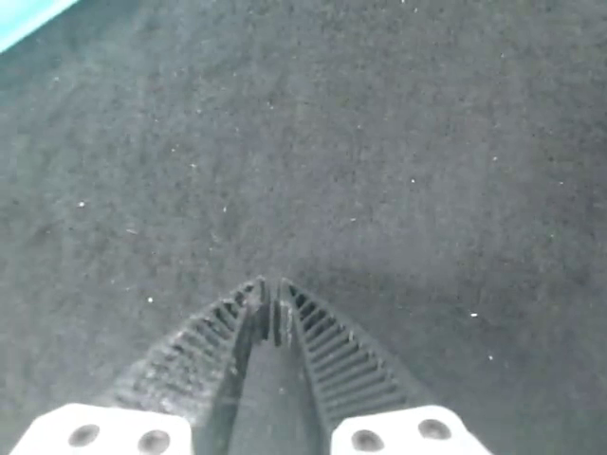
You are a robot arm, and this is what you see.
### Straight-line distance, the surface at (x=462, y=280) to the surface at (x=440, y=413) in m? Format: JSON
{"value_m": 0.058}

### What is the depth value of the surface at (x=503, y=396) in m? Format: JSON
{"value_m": 0.124}

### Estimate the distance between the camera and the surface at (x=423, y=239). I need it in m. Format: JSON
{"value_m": 0.131}

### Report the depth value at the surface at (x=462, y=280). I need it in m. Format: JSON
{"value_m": 0.128}

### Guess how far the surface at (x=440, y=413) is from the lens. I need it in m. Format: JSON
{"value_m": 0.078}

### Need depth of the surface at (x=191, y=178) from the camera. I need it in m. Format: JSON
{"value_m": 0.141}

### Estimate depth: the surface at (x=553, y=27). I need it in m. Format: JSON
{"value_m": 0.145}

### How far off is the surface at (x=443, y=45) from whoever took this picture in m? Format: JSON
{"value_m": 0.144}

